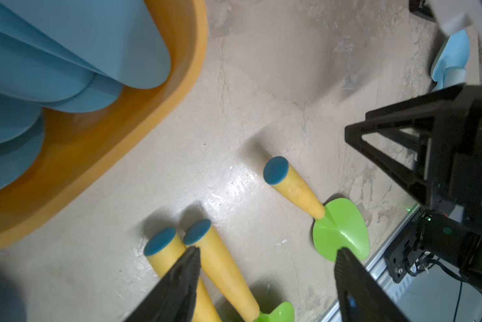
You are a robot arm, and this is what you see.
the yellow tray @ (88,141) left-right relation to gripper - left
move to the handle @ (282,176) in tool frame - 9 millimeters to the right, then 31 millimeters down, then 95 millimeters forward
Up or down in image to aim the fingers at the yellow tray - up
